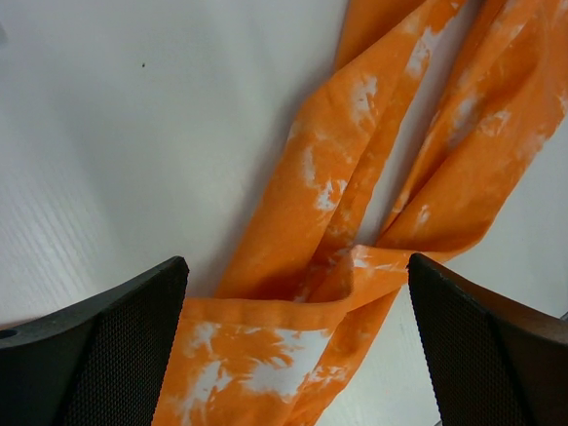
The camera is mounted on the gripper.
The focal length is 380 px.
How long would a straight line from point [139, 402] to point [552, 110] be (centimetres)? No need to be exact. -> The distance is about 47 centimetres.
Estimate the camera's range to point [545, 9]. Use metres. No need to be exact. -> Point [545, 9] sits about 0.37 metres away.
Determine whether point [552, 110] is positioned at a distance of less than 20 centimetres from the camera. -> no
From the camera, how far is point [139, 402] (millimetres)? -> I'd say 107 millimetres.
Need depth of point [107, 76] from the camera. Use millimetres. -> Depth: 234 millimetres.
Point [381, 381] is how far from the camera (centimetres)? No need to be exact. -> 36 centimetres, roughly.
